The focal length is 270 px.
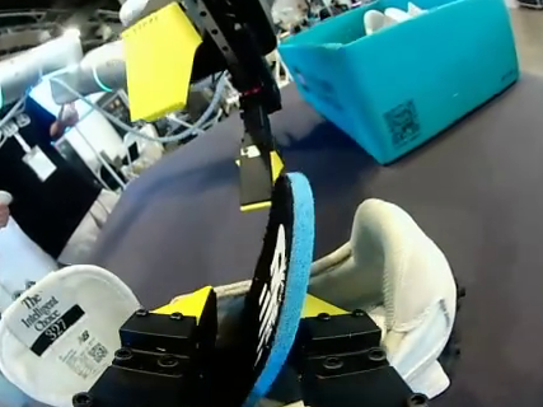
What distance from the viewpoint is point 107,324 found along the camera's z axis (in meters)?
0.110

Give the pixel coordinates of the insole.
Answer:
[275, 261]

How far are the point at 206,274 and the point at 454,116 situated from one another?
0.357 m

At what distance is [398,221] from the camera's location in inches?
3.38

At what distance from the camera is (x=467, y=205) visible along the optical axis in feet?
0.628

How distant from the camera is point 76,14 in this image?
12.774 ft

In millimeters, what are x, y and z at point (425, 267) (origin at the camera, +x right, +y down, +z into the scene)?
(54, 23, 81)

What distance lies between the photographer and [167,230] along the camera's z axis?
0.438 m

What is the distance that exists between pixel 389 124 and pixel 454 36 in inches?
5.56

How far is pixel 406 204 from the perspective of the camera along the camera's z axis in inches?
9.15

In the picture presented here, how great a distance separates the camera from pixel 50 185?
2.439 ft

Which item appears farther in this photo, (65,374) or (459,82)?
(459,82)

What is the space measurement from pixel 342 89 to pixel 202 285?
0.273m

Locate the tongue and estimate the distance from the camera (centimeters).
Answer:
[62,342], 8.6 centimeters

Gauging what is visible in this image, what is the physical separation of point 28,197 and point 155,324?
1.017 m

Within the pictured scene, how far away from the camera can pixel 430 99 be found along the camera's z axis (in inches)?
9.61

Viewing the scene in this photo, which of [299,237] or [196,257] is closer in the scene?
[299,237]

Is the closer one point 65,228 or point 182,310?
point 182,310

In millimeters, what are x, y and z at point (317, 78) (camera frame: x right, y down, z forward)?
(67, -176, 346)
